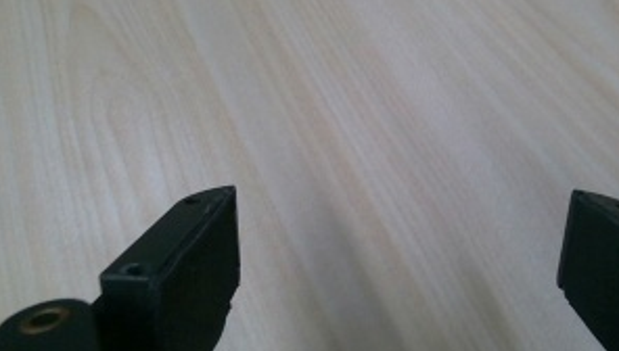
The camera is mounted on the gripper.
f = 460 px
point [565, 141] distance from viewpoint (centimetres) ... 14.2
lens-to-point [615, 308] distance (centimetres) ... 7.5
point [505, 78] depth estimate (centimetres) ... 15.4
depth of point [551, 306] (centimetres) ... 12.4
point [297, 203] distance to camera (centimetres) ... 14.9
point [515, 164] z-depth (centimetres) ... 14.2
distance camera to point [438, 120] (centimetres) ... 15.2
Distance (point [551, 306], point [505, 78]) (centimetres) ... 7.8
